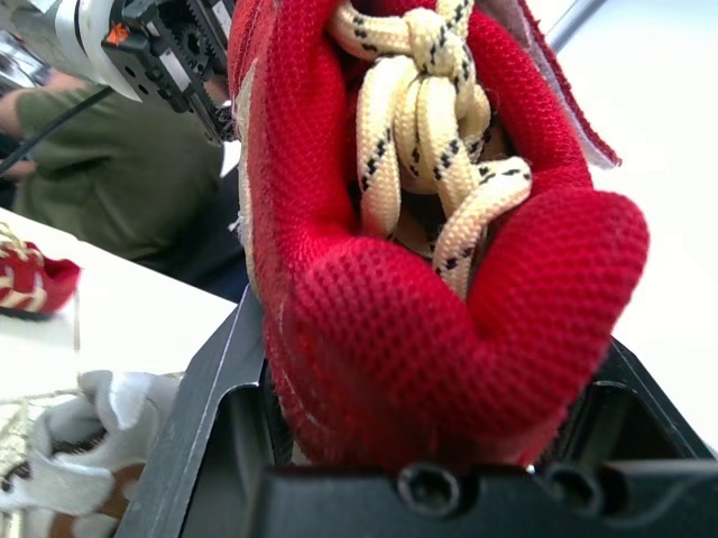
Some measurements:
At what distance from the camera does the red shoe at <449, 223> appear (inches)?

2.3 inches

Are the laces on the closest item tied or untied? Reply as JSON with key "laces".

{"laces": "tied"}

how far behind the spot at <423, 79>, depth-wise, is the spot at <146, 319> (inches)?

19.7 inches

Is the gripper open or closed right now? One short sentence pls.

The gripper is partly open, with its jaws spread around a shoe.

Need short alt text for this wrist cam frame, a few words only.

Close-up of a red shoe at a robot gripper

